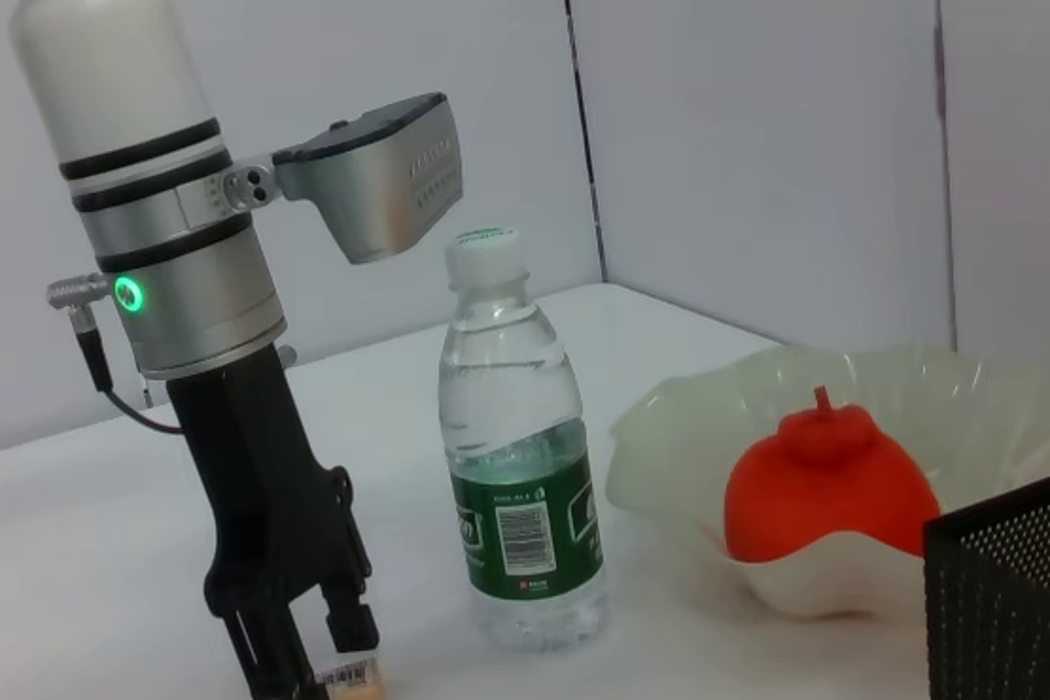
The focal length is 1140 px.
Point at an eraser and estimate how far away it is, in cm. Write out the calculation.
Location: (354, 687)
Opposite edges: (330, 697), (383, 682)
Span in pixels = sqrt((383 - 330)**2 + (697 - 682)**2) = 55 px
Physical span ~ 2.2 cm
Distance = focal length * physical span / span in pixels = 1140 * 2.2 / 55 = 45.6 cm
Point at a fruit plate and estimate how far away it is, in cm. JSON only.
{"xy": [693, 428], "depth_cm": 58.4}
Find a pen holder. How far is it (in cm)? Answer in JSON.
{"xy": [994, 636], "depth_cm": 30.9}
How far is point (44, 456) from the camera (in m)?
0.82
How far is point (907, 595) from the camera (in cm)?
44.1
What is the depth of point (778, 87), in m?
0.73
